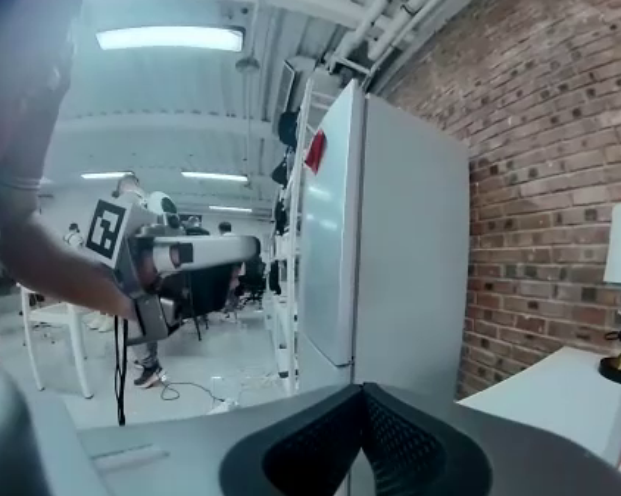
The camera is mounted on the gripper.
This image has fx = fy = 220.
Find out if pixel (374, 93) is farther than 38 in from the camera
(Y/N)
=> Y.
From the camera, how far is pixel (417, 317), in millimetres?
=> 632 mm.
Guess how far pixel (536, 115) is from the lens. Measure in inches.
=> 19.4 in.
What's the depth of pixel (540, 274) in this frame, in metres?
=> 0.468 m.
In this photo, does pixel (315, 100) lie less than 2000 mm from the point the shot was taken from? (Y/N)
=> Y.
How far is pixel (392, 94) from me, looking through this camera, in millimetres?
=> 1533 mm.
